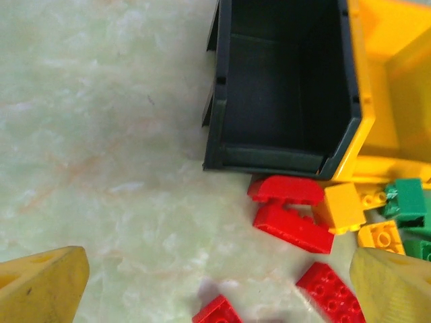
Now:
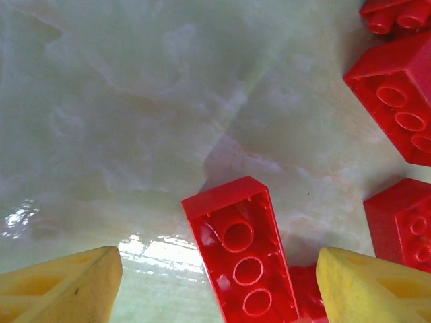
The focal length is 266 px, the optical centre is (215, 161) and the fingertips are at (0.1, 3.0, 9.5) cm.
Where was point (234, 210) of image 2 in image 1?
[216, 314]
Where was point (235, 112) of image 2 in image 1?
[204, 263]
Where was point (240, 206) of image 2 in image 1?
[218, 311]
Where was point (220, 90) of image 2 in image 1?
[194, 256]
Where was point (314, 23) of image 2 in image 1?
[227, 209]
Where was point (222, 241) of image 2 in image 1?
out of view
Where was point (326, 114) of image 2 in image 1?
[251, 246]
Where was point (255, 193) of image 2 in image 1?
[222, 302]
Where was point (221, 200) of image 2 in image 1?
[208, 311]
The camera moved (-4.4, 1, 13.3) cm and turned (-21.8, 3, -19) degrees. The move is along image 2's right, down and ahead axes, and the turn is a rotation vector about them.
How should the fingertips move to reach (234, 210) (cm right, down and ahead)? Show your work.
In image 1: (216, 314)
Lens distortion: small
Corrected for the turn = (216, 314) rotated by (21.8, -3, 19) degrees = (174, 192)
Shift in x = 174 - 234 = -60 px
Pixels from centre = 174 - 215 = -41 px
Depth = (focal length · move right - pixels from centre · move ahead) / shift = (266 · (-4.4) - (-41) · 13.3) / (-60) = (-1170.4 - (-545.3)) / (-60) = -625.1 / (-60) = 10.4 cm
Right of the camera = (x - centre x) · depth / focal length = (234 - 215) · 10.4 / 266 = 0.7 cm
Down from the camera = (y - centre y) · depth / focal length = (210 - 161) · 10.4 / 266 = 1.9 cm
From the fingertips = (right, down, depth) - fingertips = (0.7, 1.9, 10.4) - (0.1, 3.0, 9.5) = (0.6, -1.1, 0.9) cm
Between the fingers? maybe
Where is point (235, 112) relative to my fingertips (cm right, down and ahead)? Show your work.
In image 1: (204, 263)
Lens distortion: small
Corrected for the turn = (204, 263) rotated by (21.8, -3, 19) degrees = (177, 148)
Shift in x = 177 - 235 = -58 px
Pixels from centre = 177 - 215 = -38 px
Depth = (focal length · move right - pixels from centre · move ahead) / shift = (266 · (-4.4) - (-38) · 13.3) / (-58) = (-1170.4 - (-505.4)) / (-58) = -665 / (-58) = 11.5 cm
Right of the camera = (x - centre x) · depth / focal length = (235 - 215) · 11.5 / 266 = 0.9 cm
Down from the camera = (y - centre y) · depth / focal length = (112 - 161) · 11.5 / 266 = -2.1 cm
From the fingertips = (right, down, depth) - fingertips = (0.9, -2.1, 11.5) - (0.1, 3.0, 9.5) = (0.8, -5.1, 2.0) cm
Between the fingers? no
